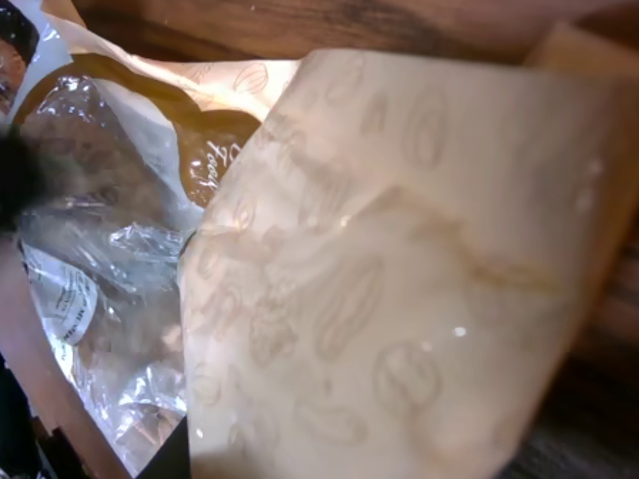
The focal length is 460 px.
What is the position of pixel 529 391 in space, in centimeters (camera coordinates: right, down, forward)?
(2.9, 2.1, 6.6)

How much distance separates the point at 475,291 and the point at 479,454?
0.075 ft

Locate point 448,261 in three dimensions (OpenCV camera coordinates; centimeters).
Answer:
(1.7, 0.3, 6.3)

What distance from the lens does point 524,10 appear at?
0.059m

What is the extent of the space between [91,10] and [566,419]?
0.157 meters

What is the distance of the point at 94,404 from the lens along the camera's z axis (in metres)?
0.127

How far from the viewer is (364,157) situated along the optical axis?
7.1 centimetres

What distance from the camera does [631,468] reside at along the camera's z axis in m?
0.065

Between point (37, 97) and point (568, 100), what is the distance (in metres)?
0.122

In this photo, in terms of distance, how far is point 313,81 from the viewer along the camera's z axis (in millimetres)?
79

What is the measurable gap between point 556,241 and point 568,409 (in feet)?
0.090

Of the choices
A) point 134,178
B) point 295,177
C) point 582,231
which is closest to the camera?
point 582,231

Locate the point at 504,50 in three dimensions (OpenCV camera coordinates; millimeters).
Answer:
(24, -25, 62)

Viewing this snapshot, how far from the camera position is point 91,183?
113 mm

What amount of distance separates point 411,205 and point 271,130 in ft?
0.105

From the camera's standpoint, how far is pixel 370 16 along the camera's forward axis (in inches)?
2.90

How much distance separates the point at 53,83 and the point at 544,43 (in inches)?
4.46

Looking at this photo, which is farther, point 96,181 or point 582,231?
point 96,181

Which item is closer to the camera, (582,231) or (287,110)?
(582,231)

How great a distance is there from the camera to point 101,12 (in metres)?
0.131

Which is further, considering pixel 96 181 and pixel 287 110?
pixel 96 181

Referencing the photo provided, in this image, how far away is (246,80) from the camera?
9.3 centimetres

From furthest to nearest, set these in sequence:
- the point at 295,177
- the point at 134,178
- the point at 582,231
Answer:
1. the point at 134,178
2. the point at 295,177
3. the point at 582,231
